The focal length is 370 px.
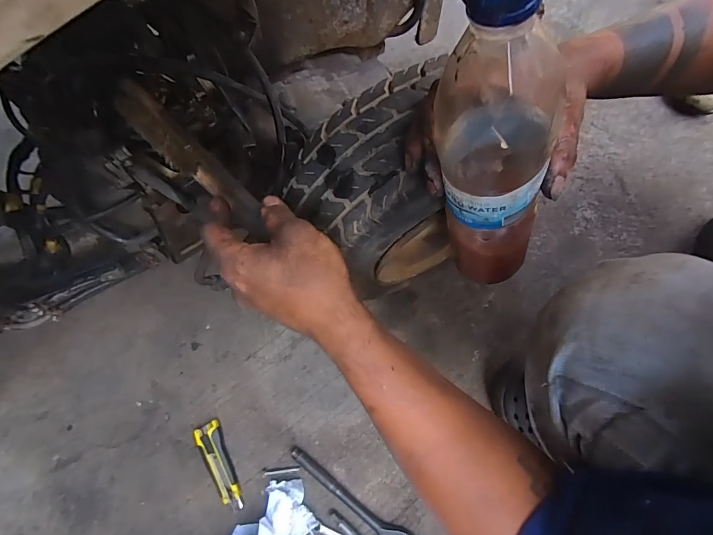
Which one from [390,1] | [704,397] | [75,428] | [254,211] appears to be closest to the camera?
[704,397]

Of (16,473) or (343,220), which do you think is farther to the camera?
(16,473)

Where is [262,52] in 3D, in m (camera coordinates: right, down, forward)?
(-0.104, -0.242, 0.442)

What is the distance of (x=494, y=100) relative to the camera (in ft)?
0.59

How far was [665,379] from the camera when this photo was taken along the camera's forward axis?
6.99 inches

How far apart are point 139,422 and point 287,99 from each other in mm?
572

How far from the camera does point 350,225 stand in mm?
330

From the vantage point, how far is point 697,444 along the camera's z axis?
0.565 ft

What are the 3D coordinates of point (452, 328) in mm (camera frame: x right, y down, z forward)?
(160, 101, 591)

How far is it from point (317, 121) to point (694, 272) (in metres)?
0.38

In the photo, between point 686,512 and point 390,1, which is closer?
point 686,512

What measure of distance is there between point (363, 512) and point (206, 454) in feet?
0.87

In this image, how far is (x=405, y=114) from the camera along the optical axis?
1.058 ft

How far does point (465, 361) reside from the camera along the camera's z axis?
22.81 inches

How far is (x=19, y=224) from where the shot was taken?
16.99 inches

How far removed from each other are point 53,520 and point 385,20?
897 millimetres

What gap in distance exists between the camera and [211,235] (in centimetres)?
26.7

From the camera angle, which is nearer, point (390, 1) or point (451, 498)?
point (451, 498)

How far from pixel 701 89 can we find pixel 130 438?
2.837 feet

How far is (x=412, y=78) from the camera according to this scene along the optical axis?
336 mm

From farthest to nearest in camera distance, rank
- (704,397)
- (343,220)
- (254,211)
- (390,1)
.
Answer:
1. (390,1)
2. (343,220)
3. (254,211)
4. (704,397)

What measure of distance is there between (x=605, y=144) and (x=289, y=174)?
1.912ft

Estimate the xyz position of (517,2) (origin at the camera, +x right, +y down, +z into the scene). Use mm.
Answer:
(66, -107, 152)
